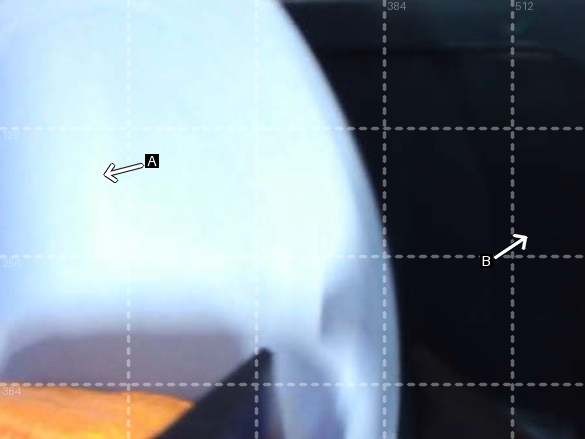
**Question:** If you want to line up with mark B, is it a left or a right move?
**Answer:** Right

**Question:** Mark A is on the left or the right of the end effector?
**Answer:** Left

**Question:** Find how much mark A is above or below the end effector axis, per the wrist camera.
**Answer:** 3.0 centimetres up

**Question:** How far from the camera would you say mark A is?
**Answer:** 14.7 centimetres

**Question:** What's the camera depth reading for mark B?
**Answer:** 11.4 centimetres

